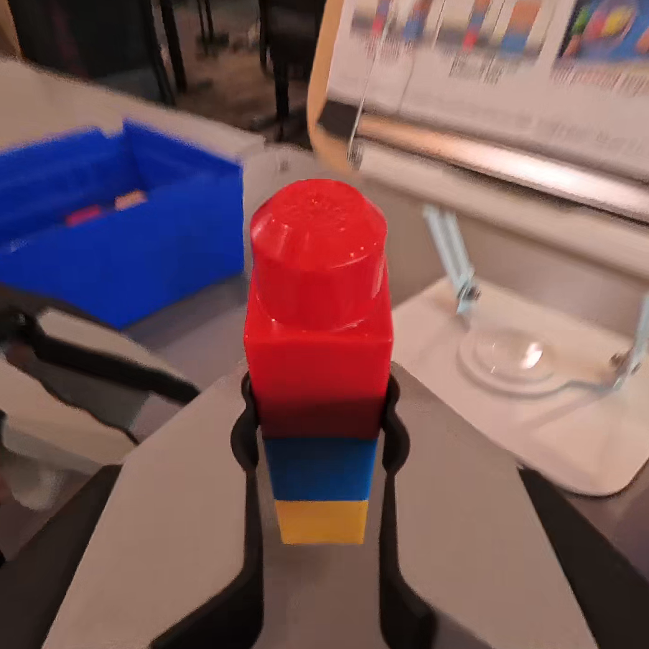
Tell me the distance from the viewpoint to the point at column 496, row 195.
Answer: 27 centimeters
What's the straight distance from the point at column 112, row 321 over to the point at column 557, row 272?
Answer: 42 centimeters
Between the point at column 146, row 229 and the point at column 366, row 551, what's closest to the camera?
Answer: the point at column 366, row 551
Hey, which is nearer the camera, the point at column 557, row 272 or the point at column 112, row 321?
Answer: the point at column 112, row 321
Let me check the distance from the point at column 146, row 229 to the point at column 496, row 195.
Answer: 28 centimeters
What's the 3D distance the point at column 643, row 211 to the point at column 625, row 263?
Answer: 3 centimeters
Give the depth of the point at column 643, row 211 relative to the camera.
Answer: 23 centimeters
